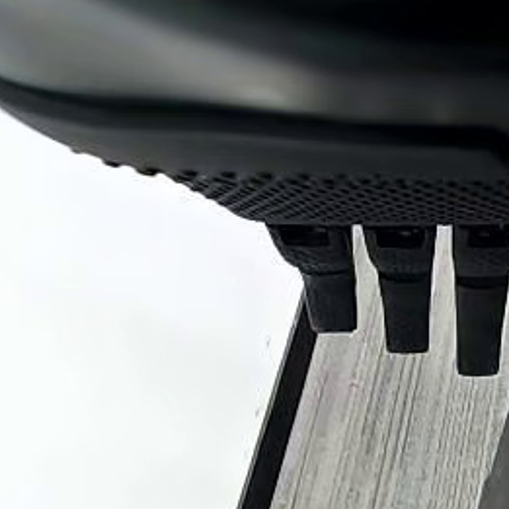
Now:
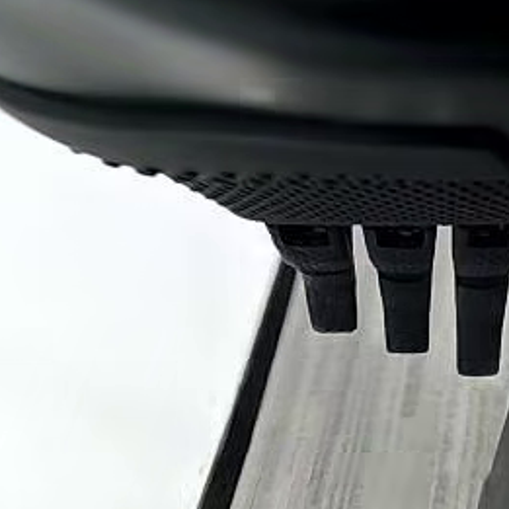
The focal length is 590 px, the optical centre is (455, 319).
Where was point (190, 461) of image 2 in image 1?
[244, 409]
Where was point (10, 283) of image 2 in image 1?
[67, 227]
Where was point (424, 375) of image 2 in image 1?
hidden
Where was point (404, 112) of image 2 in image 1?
on the gripper
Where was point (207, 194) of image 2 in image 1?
on the gripper
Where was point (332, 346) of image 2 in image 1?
hidden
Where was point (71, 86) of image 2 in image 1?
on the gripper
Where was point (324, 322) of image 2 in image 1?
on the gripper
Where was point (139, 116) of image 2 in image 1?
on the gripper
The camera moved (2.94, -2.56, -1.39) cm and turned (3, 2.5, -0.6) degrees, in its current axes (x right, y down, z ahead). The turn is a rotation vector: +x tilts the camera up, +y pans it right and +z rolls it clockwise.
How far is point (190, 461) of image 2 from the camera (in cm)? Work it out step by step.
Same point in image 1: (244, 409)
Lens distortion: small
Corrected for the turn = (244, 409) rotated by (-3, -2.5, 0.6) degrees = (211, 440)
Parallax in x = 211 − 190 = 21 px
Pixels from centre = 211 − 455 = -244 px
Depth = (focal length × move right − pixels from centre × move ahead) ÷ parallax = (590 × 2.94 − (-244) × (-1.39)) ÷ 21 = (1734.6 − 339.16) ÷ 21 = 1395.44 ÷ 21 = 66.4 cm
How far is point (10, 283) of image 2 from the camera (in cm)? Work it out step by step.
Same point in image 1: (67, 227)
Lens distortion: small
Corrected for the turn = (67, 227) rotated by (-3, -2.5, 0.6) degrees = (33, 252)
Parallax in y = 252 − 283 = -31 px
Pixels from centre = 252 − 319 = -67 px
Depth = (focal length × move down − pixels from centre × move ahead) ÷ parallax = (590 × (-2.56) − (-67) × (-1.39)) ÷ (-31) = (-1510.4 − 93.13) ÷ (-31) = -1603.53 ÷ (-31) = 51.7 cm
